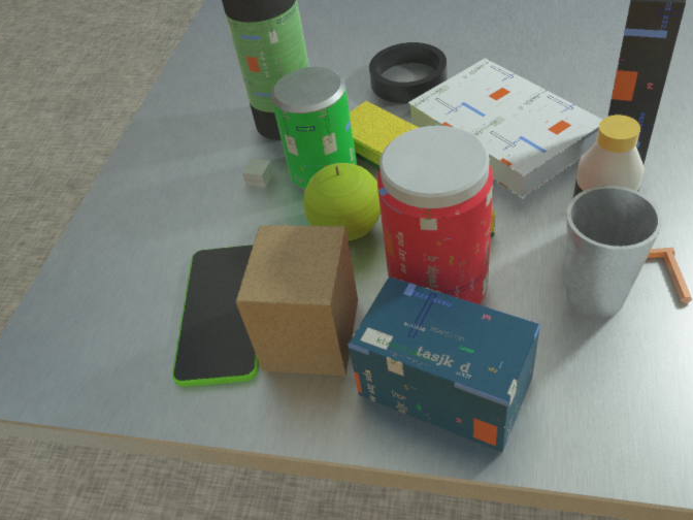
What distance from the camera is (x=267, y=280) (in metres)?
0.529

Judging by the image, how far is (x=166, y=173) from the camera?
0.786 meters

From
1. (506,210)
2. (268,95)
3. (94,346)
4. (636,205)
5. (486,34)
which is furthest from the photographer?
(486,34)

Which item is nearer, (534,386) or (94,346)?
(534,386)

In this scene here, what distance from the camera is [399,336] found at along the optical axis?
0.508 metres

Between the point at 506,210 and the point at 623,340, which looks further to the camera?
the point at 506,210

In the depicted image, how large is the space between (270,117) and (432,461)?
432 mm

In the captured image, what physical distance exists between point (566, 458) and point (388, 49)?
1.792ft

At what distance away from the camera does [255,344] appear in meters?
0.560

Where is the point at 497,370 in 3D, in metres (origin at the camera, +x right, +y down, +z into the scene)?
(0.104, 0.077, 0.479)

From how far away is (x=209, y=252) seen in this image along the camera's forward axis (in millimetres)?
683

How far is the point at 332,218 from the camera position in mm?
635

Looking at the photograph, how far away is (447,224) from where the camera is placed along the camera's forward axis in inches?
20.07

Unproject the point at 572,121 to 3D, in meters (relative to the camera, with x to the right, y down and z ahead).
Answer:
(0.232, -0.142, 0.713)

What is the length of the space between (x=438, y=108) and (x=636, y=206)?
272mm

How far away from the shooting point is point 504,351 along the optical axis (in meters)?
0.489

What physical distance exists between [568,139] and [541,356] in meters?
0.244

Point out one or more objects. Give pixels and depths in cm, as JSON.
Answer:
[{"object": "phone", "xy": [215, 322], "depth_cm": 62.3}, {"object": "box", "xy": [444, 361], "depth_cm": 48.9}, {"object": "jar", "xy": [437, 210], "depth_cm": 50.4}]
